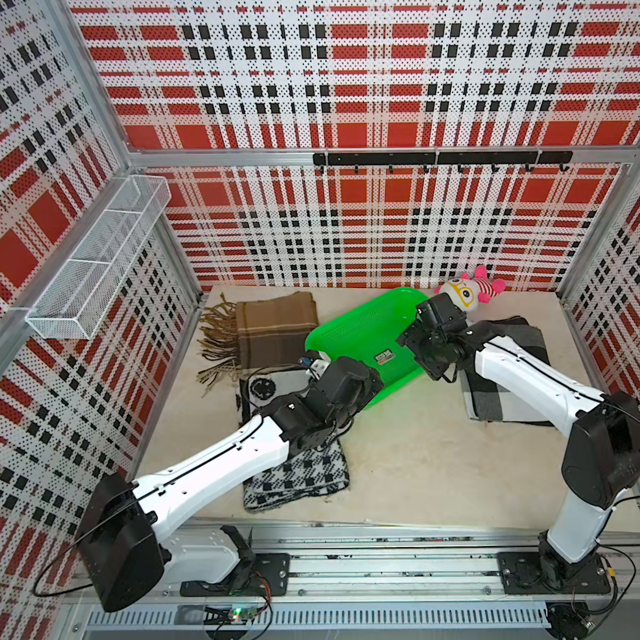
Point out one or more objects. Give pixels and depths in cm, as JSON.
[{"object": "black hook rail", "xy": [390, 159], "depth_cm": 89.8}, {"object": "white wire mesh shelf", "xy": [74, 306], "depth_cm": 69.5}]
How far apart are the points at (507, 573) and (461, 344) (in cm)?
47.2
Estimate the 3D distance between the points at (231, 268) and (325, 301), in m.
0.308
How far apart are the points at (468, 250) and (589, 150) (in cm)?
38.8
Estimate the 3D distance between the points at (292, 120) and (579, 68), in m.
0.606
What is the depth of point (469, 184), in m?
1.004
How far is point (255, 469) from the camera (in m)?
0.503
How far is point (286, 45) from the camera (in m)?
0.757
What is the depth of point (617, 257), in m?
1.027
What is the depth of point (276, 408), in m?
0.554
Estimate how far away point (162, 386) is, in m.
1.075
